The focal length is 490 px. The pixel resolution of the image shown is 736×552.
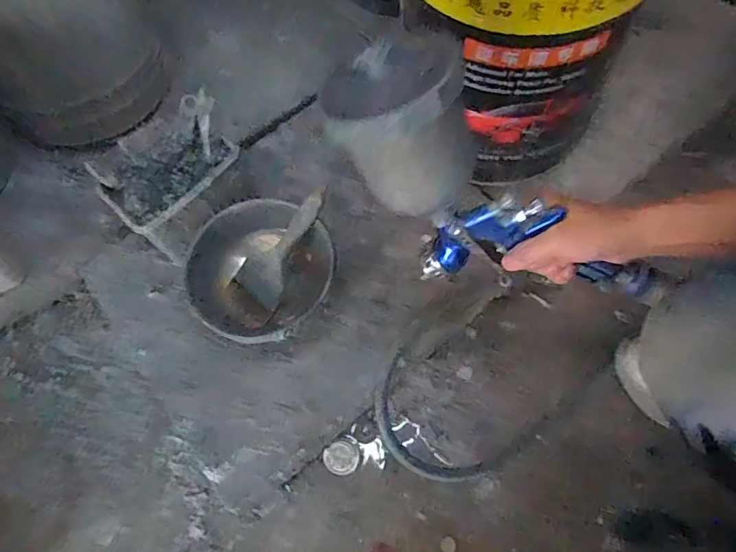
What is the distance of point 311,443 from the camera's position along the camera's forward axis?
1.830ft

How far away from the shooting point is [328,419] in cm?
56.8

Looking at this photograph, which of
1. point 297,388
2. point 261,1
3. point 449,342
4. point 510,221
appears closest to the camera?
point 510,221

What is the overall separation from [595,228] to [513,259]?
0.074 metres

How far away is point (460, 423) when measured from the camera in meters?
0.620

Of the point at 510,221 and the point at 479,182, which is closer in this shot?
the point at 510,221

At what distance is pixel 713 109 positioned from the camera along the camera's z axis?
2.352ft

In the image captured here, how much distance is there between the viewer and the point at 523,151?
60.3cm

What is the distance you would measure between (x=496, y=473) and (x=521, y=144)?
1.316ft

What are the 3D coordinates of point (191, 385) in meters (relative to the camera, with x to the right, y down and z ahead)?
(-0.214, 0.132, 0.590)

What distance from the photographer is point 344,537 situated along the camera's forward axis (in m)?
0.577

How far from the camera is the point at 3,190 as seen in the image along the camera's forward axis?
0.637 m

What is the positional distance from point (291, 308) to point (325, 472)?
20.7 centimetres

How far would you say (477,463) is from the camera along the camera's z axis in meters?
0.601

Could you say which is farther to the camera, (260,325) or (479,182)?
(479,182)

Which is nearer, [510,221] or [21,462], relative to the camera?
[510,221]

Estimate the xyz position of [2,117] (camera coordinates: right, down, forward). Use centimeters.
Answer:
(-47.8, -20.7, 63.8)

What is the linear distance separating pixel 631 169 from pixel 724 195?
1.104 ft

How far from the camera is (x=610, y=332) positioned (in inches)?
24.75

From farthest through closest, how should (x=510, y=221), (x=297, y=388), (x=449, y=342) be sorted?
1. (x=449, y=342)
2. (x=297, y=388)
3. (x=510, y=221)

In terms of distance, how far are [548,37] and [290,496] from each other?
0.565 metres

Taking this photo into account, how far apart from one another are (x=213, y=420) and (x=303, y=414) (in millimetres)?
106

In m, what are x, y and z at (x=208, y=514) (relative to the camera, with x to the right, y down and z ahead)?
(-0.194, 0.290, 0.593)
